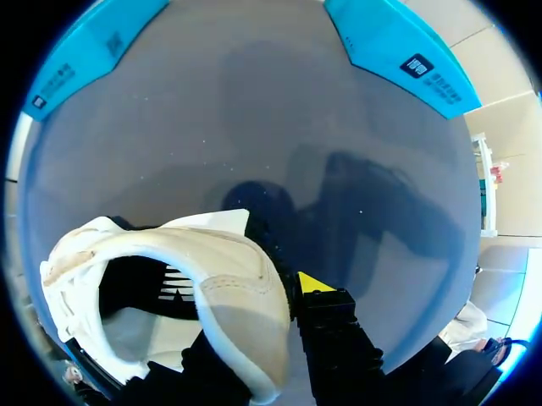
Operator: How far does the camera sit from the surface at <363, 293>, in cm? Round it. Say it as you would aloud.
Robot: Twenty centimetres.
Operator: Camera distance of the surface at <349, 176>, in cm? Round it. Say it as you would aloud.
Robot: Twenty centimetres.
Operator: Need depth of the surface at <331, 227> from the camera. Report lengths in cm. Round it. Say it as you would aloud.
Robot: Nineteen centimetres.
Operator: Find the depth of the surface at <386, 285>. Report lengths in cm. Round it. Say it as you would aloud.
Robot: Twenty-one centimetres.
